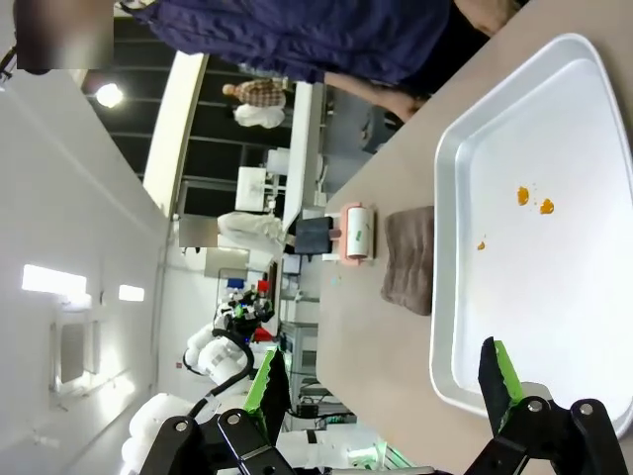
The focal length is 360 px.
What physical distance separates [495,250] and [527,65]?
20.9cm

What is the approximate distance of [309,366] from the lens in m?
2.39

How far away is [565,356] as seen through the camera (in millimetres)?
251

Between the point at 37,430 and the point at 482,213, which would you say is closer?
the point at 482,213

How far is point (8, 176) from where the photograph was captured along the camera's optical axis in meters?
1.61

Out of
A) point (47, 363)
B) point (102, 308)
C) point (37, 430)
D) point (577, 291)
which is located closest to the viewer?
point (577, 291)

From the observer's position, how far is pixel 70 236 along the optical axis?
8.472ft

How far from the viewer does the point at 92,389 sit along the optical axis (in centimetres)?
294.8

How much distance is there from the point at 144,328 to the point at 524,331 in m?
5.33

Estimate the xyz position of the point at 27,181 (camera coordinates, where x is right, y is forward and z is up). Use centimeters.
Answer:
(-188.7, 184.4, 44.4)

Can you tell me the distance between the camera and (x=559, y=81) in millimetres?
270

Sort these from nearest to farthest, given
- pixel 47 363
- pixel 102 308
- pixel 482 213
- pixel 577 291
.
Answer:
pixel 577 291
pixel 482 213
pixel 47 363
pixel 102 308

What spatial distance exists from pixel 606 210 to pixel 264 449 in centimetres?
30.2

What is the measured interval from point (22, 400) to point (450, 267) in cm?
270.1

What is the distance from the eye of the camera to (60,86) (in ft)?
6.62

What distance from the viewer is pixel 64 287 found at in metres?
2.51

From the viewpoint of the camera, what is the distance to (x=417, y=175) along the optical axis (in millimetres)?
581

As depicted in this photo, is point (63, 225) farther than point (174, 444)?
Yes

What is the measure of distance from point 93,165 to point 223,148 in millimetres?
3626

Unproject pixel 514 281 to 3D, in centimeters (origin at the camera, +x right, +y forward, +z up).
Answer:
(21.2, 33.3, -3.4)

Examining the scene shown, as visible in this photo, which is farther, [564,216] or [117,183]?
[117,183]

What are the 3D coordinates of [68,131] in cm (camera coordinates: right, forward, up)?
(-192.2, 230.9, 93.0)

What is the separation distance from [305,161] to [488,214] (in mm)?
1555
